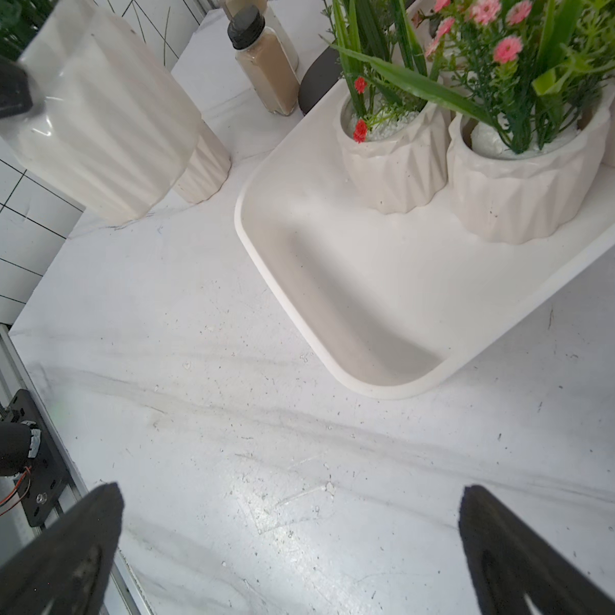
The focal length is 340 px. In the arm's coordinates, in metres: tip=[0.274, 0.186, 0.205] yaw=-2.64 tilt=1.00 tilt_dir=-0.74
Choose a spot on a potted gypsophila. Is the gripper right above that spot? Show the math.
Potted gypsophila: at (392, 137)
Going straight down, the gripper lands at: (405, 496)
Offset right in the image ≈ 0.036 m (measured in the arm's xy plane; from this camera angle, the point appears left of the landing spot)
Offset up in the image ≈ 0.226 m
Image right, in the arm's axes = (cos(yaw), sin(yaw)) = (cos(-2.64), sin(-2.64)) = (-0.877, -0.481)
Image up, in the arm's axes = (-sin(yaw), cos(yaw)) = (0.481, -0.877)
Move = offset right · image right + offset up · image up = 0.036 · (-0.877, -0.481) + 0.226 · (0.481, -0.877) = (0.077, -0.216) m
Target = tip + move = (0.274, 0.186) + (0.077, -0.216) = (0.351, -0.030) m
Distance to move = √(0.077² + (-0.216)²) = 0.229 m
Lined up (within 0.02 m)? 0.229 ≥ 0.02, so no
